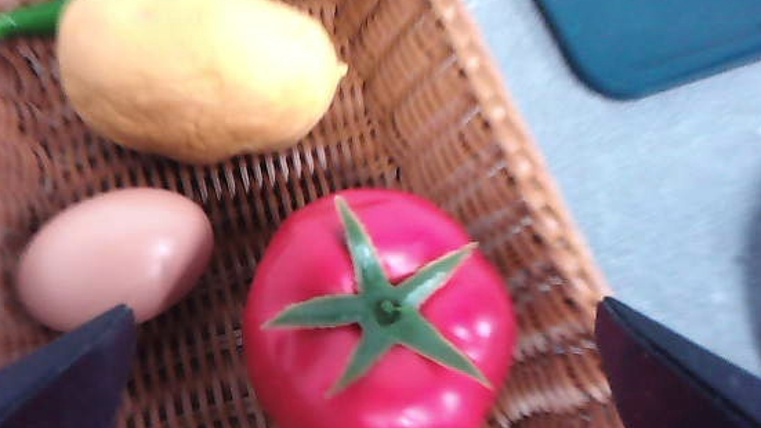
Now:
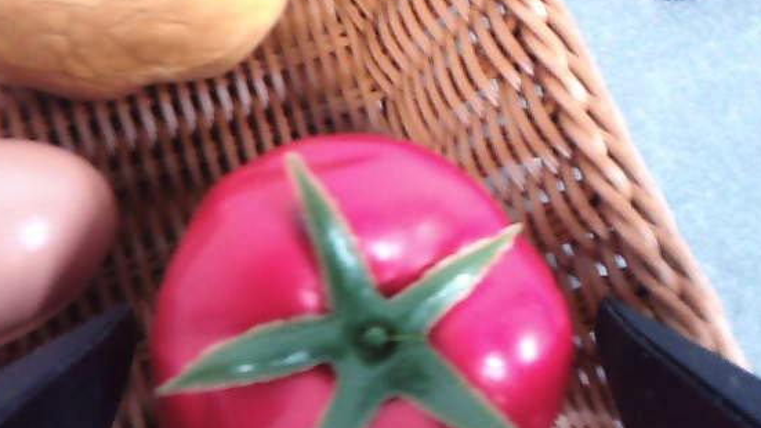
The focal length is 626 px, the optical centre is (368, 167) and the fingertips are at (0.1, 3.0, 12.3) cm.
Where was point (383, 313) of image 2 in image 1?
[391, 294]
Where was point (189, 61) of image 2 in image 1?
[267, 140]
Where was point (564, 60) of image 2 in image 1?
[516, 145]
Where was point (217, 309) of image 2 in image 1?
[291, 288]
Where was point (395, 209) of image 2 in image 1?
[401, 232]
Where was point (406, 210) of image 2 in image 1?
[407, 233]
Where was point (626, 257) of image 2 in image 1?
[558, 278]
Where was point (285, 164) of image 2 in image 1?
[333, 202]
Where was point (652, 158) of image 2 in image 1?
[602, 217]
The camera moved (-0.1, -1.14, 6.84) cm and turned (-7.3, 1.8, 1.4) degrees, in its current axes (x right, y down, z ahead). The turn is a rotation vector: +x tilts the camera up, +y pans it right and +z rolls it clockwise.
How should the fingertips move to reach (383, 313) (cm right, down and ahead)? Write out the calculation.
Same point in image 1: (391, 294)
Lens distortion: small
Corrected for the turn = (391, 294) rotated by (7.3, -1.8, -1.4) degrees = (373, 212)
Disparity in y = 212 - 313 = -101 px
Pixels from centre = 212 - 167 = 45 px
Depth = (focal length × move down - pixels from centre × move ahead) / disparity = (626 × (-1.14) - 45 × 6.84) / (-101) = (-713.64 - 307.8) / (-101) = -1021.44 / (-101) = 10.1 cm
Right of the camera = (x - centre x) × depth / focal length = (383 - 368) × 10.1 / 626 = 0.2 cm
Down from the camera = (y - centre y) × depth / focal length = (313 - 167) × 10.1 / 626 = 2.4 cm
From the fingertips = (right, down, depth) - fingertips = (0.2, 2.4, 10.1) - (0.1, 3.0, 12.3) = (0.1, -0.6, -2.2) cm
Between the fingers? maybe
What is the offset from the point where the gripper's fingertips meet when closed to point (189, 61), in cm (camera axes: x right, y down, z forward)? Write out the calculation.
Same point in image 1: (267, 140)
Lens distortion: small
Corrected for the turn = (267, 140) rotated by (7.3, -1.8, -1.4) degrees = (244, 62)
Disparity in x = 244 - 189 = 55 px
Pixels from centre = 244 - 368 = -124 px
Depth = (focal length × move right - pixels from centre × move ahead) / disparity = (626 × (-0.1) - (-124) × 6.84) / 55 = (-62.6 - (-848.16)) / 55 = 785.56 / 55 = 14.3 cm
Right of the camera = (x - centre x) × depth / focal length = (189 - 368) × 14.3 / 626 = -4.1 cm
Down from the camera = (y - centre y) × depth / focal length = (61 - 167) × 14.3 / 626 = -2.4 cm
From the fingertips = (right, down, depth) - fingertips = (-4.1, -2.4, 14.3) - (0.1, 3.0, 12.3) = (-4.2, -5.4, 2.0) cm
Between the fingers? no
